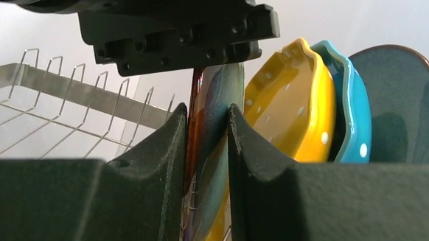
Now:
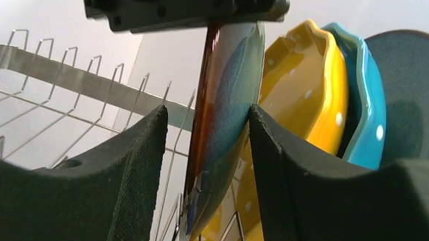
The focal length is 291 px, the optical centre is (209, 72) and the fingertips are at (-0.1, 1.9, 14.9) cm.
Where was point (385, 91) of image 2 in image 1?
[374, 107]
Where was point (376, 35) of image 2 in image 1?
[370, 49]
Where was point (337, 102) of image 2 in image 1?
[323, 121]
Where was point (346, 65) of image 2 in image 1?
[334, 84]
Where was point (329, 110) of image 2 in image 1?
[315, 129]
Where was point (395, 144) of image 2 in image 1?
[384, 156]
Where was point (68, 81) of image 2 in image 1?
[77, 95]
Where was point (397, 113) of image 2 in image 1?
[387, 126]
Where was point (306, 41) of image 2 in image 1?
[301, 57]
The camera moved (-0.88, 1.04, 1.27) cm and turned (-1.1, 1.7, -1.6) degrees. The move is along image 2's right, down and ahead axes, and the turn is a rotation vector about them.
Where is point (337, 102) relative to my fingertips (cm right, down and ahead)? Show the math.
Match in image 1: (323, 121)
Lens distortion: small
Corrected for the turn = (323, 121) rotated by (1.1, -1.7, 1.6) degrees = (312, 118)
Shift in x = 312 - 337 = -25 px
Pixels from centre = 312 - 209 = 103 px
Depth = (focal length · move right - pixels from centre · move ahead) / shift = (291 · (-0.88) - 103 · 1.27) / (-25) = (-256.08 - 130.81) / (-25) = -386.89 / (-25) = 15.5 cm
Right of the camera = (x - centre x) · depth / focal length = (337 - 209) · 15.5 / 291 = 6.8 cm
Down from the camera = (y - centre y) · depth / focal length = (102 - 72) · 15.5 / 291 = 1.6 cm
Offset = (right, down, depth) - fingertips = (6.8, 1.6, 15.5) - (-0.1, 1.9, 14.9) = (6.9, -0.3, 0.6) cm
Between the fingers? no
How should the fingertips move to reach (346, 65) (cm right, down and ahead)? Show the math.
Match in image 1: (334, 84)
Lens distortion: small
Corrected for the turn = (334, 84) rotated by (1.1, -1.7, 1.6) degrees = (324, 82)
Shift in x = 324 - 346 = -22 px
Pixels from centre = 324 - 209 = 115 px
Depth = (focal length · move right - pixels from centre · move ahead) / shift = (291 · (-0.88) - 115 · 1.27) / (-22) = (-256.08 - 146.05) / (-22) = -402.13 / (-22) = 18.3 cm
Right of the camera = (x - centre x) · depth / focal length = (346 - 209) · 18.3 / 291 = 8.6 cm
Down from the camera = (y - centre y) · depth / focal length = (65 - 72) · 18.3 / 291 = -0.4 cm
Offset = (right, down, depth) - fingertips = (8.6, -0.4, 18.3) - (-0.1, 1.9, 14.9) = (8.7, -2.3, 3.4) cm
Between the fingers? no
